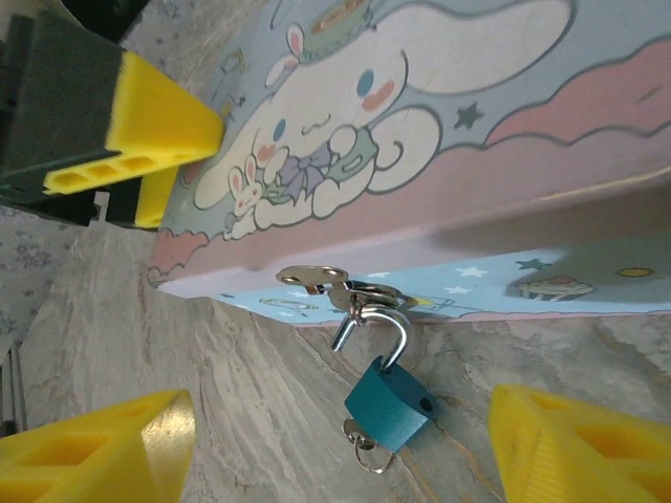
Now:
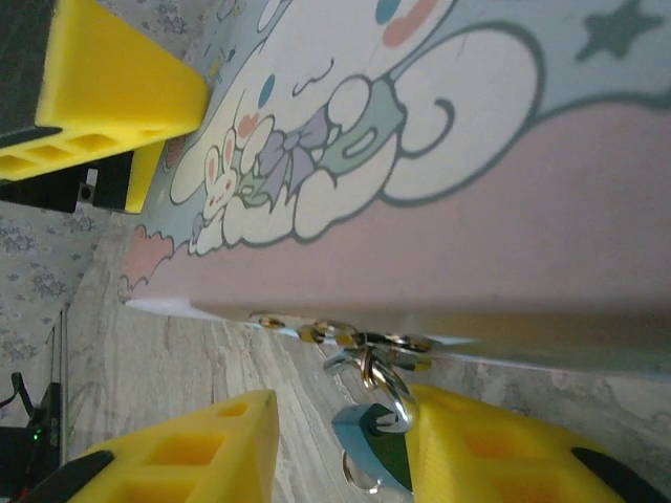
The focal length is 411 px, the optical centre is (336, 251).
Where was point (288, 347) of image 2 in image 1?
[273, 339]
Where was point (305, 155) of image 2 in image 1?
[316, 171]
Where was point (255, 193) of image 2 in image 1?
[279, 195]
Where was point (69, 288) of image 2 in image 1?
[21, 325]
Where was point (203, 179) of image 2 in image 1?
[229, 190]
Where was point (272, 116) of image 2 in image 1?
[286, 147]
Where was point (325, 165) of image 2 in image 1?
[331, 176]
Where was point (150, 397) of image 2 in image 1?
hidden
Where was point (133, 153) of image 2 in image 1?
[138, 181]
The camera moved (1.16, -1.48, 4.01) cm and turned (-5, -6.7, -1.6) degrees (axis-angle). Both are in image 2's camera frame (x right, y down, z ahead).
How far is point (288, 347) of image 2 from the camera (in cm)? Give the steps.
In image 1: (273, 339)
Lens distortion: small
With the camera's turn undone = (273, 339) rotated by (5, 6.7, 1.6) degrees = (320, 300)
Parallax in y = 300 − 347 = -47 px
Pixels from centre = 300 − 251 = 49 px
Depth = (focal length × move down − pixels from centre × move ahead) / parallax = (411 × (-1.48) − 49 × 4.01) / (-47) = (-608.28 − 196.49) / (-47) = -804.77 / (-47) = 17.1 cm
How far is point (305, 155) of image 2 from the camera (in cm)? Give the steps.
In image 1: (316, 171)
Lens distortion: small
With the camera's turn undone = (316, 171) rotated by (5, 6.7, 1.6) degrees = (367, 133)
Parallax in x = 367 − 305 = 62 px
Pixels from centre = 367 − 336 = 31 px
Depth = (focal length × move right − pixels from centre × move ahead) / parallax = (411 × 1.16 − 31 × 4.01) / 62 = (476.76 − 124.31) / 62 = 352.45 / 62 = 5.7 cm
